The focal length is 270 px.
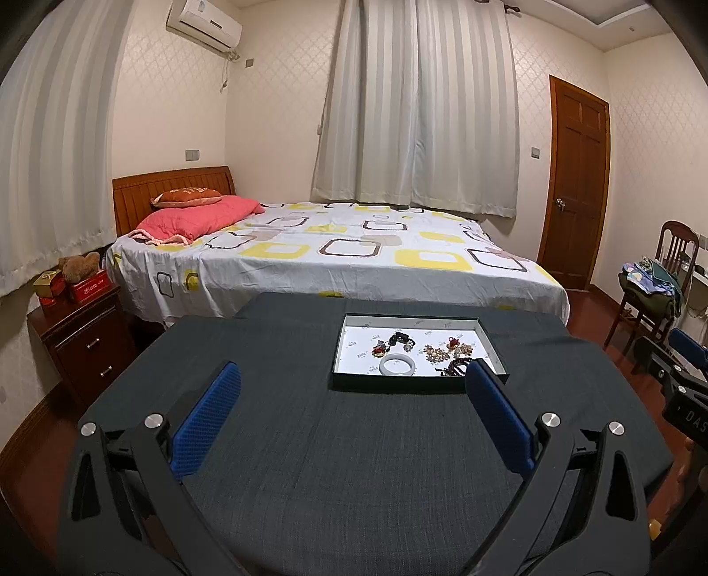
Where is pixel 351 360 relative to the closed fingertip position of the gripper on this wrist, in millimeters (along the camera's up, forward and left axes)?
(-110, 399, 4)

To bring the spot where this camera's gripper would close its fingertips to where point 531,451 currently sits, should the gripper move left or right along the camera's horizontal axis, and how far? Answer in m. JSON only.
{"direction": "right", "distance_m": 0.052}

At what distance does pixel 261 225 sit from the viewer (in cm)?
142.2

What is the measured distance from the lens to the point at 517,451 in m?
0.06

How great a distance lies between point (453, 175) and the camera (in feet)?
6.19

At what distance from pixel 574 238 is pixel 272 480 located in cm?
288.2

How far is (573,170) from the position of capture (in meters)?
1.72

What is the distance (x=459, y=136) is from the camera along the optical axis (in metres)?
1.76

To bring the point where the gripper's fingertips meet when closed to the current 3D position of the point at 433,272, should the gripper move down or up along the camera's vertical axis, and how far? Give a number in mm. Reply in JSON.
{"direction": "up", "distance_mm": 79}

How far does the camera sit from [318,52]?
1681 millimetres

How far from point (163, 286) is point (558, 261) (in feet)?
9.84

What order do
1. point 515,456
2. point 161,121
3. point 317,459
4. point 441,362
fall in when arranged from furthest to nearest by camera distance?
point 161,121 → point 441,362 → point 317,459 → point 515,456

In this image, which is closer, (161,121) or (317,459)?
(317,459)

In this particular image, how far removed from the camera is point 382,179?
1.99 metres

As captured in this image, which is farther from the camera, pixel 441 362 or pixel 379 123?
pixel 379 123

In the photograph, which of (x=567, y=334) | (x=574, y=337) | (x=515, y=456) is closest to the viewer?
(x=515, y=456)

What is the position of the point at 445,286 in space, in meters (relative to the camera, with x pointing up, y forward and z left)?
(0.002, 0.807, -0.282)

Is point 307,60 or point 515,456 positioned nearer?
point 515,456

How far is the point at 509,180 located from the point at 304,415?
224.7cm

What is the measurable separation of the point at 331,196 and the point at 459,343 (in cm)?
179.7

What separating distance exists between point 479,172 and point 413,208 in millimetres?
614

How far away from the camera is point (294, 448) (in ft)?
1.11

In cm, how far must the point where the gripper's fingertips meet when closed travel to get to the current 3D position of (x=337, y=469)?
27.8

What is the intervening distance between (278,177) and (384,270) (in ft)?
5.83

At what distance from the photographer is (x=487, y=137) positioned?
1731 millimetres

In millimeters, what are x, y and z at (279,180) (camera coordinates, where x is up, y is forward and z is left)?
(923, 2177, 644)

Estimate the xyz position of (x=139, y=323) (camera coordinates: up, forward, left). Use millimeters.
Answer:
(-193, 1095, 1126)
